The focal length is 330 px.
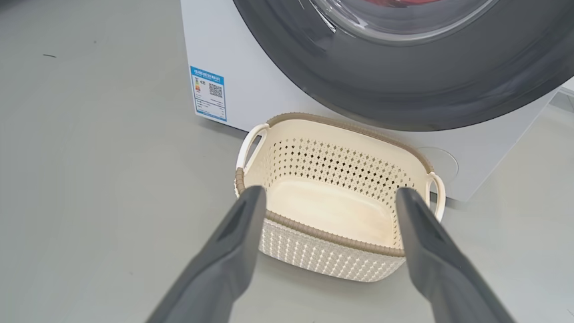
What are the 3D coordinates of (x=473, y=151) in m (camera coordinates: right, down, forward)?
(0.326, -0.017, 0.532)

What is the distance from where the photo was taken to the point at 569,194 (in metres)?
0.722

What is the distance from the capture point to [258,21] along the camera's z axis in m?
0.468

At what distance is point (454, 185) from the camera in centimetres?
59.9

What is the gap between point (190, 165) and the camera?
64.9 centimetres

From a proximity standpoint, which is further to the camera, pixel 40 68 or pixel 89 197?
pixel 40 68

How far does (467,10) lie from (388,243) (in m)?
0.390

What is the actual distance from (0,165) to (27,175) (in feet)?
0.177

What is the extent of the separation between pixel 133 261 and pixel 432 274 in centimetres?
52.2

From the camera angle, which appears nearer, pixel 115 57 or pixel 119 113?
pixel 119 113

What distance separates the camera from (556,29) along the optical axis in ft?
1.067

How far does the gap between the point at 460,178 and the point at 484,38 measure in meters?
0.295

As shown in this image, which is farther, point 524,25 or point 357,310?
point 357,310

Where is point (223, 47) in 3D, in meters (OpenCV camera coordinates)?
(-0.104, -0.190, 0.566)

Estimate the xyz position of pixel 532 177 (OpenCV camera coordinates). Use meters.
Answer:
(0.626, 0.042, 0.750)

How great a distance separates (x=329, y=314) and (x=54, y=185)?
19.45 inches

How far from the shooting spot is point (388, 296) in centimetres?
50.8

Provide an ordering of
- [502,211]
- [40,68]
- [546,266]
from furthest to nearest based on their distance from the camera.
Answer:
[40,68] → [502,211] → [546,266]

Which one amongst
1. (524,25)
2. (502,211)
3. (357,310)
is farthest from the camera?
(502,211)

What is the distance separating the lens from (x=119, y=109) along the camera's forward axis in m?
0.732

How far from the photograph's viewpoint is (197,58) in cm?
60.1

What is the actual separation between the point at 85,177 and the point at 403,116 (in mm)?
536

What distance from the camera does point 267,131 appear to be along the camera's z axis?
528 mm
